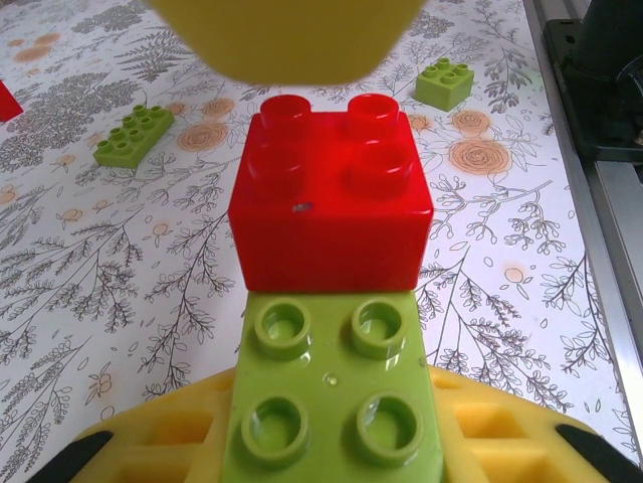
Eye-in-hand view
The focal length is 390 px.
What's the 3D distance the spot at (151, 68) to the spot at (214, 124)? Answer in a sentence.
A string stretched from the spot at (151, 68) to the spot at (214, 124) would measure 5.5 inches.
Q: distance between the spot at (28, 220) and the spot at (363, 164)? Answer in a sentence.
The real-world distance between the spot at (28, 220) and the spot at (363, 164) is approximately 11.0 inches.
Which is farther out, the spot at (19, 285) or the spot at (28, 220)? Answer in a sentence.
Between the spot at (28, 220) and the spot at (19, 285), the one that lies farther from the camera is the spot at (28, 220).
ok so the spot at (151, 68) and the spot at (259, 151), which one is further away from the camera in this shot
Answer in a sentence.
As for the spot at (151, 68) and the spot at (259, 151), the farther away is the spot at (151, 68).
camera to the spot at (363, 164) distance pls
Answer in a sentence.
Looking through the camera, the spot at (363, 164) is about 2.4 inches away.
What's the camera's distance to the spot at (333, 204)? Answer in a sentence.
The range from the camera to the spot at (333, 204) is 2.4 inches.
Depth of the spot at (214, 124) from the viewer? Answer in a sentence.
From the lens, the spot at (214, 124) is about 12.3 inches away.
